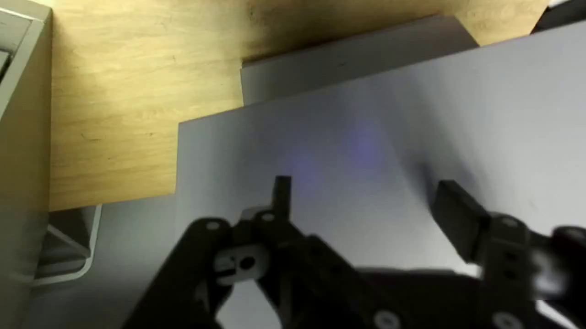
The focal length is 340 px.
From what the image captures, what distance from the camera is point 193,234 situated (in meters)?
0.113

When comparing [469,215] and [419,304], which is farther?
[469,215]

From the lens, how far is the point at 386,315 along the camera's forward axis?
71 millimetres

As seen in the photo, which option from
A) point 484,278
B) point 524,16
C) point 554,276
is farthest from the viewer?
point 524,16

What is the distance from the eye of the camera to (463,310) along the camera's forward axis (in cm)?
8.3

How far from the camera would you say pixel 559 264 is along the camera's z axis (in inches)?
4.32

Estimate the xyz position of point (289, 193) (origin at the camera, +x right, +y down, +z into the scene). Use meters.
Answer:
(-0.003, 0.012, 0.149)

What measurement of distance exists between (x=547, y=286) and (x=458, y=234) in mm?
32

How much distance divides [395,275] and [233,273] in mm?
54

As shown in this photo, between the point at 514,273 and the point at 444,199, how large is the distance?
6.5 cm

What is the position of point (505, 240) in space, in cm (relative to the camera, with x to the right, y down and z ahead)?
(6.8, 2.4, 10.8)

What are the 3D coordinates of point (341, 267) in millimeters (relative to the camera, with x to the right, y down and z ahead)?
(12, 27, 90)

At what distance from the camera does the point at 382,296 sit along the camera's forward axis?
77mm

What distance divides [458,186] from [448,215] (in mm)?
14

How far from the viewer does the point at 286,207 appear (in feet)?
0.451

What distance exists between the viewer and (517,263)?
0.091 meters

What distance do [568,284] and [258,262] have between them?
104mm

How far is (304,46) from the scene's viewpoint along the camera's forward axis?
0.634 m

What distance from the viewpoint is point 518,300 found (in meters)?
0.075

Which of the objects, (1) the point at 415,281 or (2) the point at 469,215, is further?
(2) the point at 469,215

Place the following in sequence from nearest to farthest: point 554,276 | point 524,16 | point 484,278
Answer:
1. point 484,278
2. point 554,276
3. point 524,16

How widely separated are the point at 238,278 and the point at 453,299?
0.068 metres

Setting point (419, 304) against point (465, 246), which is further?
point (465, 246)
